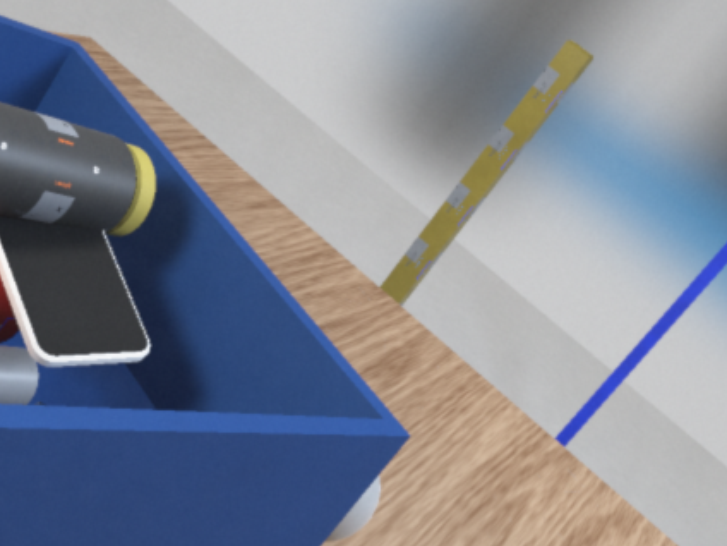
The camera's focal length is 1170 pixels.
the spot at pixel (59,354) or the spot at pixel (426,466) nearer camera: the spot at pixel (59,354)
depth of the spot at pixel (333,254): 119.8 cm
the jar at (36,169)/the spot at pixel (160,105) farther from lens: the spot at pixel (160,105)
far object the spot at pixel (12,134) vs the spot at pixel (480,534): the spot at pixel (480,534)
